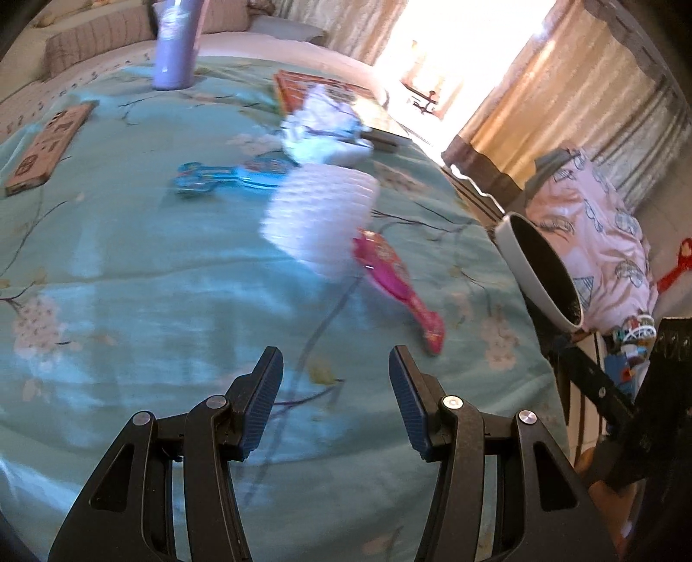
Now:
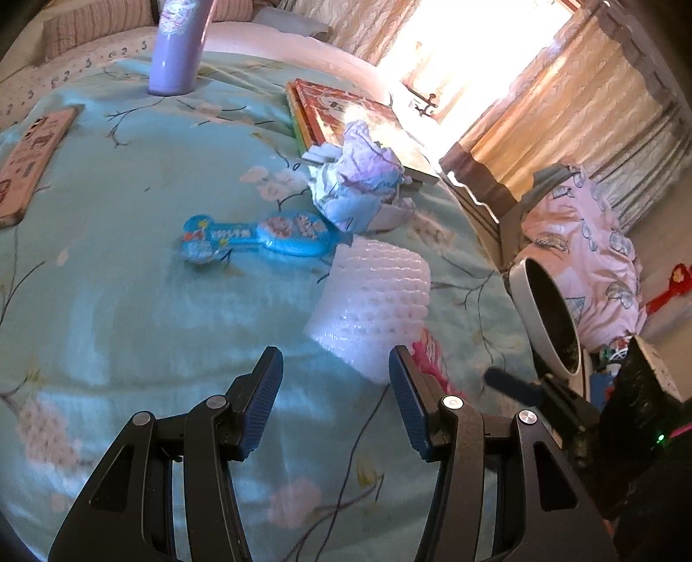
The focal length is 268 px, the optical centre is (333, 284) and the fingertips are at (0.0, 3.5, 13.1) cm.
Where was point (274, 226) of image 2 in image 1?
[249, 165]
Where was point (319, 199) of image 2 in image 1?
[288, 147]
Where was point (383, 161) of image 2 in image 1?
[340, 112]
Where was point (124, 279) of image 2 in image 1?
[128, 207]
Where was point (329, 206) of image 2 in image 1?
[296, 150]
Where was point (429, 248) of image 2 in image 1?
[399, 194]
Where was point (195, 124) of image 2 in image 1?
[191, 107]
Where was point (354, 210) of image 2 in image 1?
[315, 149]
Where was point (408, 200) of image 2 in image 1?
[363, 141]
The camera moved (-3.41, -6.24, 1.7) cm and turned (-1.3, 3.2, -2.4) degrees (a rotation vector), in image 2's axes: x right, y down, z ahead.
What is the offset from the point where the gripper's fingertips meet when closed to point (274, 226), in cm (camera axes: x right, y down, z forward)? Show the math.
Match in image 1: (249, 165)
Lens distortion: too large to triangulate
Depth ≈ 16.4 cm
Right of the camera = (x − centre x) × depth ÷ focal length = (274 − 333) × 16.4 ÷ 268 = -3.6 cm
Down from the camera = (y − centre y) × depth ÷ focal length = (226 − 284) × 16.4 ÷ 268 = -3.5 cm
From the fingertips = (right, down, depth) − fingertips = (-3.6, -3.5, 16.4) − (0.0, 3.5, 13.1) = (-3.6, -7.0, 3.3) cm
Between the fingers? no
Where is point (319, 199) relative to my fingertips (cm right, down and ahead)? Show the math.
Match in image 1: (288, 147)
Lens distortion: too large to triangulate
Depth ≈ 18.4 cm
Right of the camera ≈ -1.0 cm
Down from the camera ≈ -6.1 cm
From the fingertips = (right, down, depth) − fingertips = (-1.0, -6.1, 18.4) − (0.0, 3.5, 13.1) = (-1.0, -9.6, 5.3) cm
Between the fingers? no
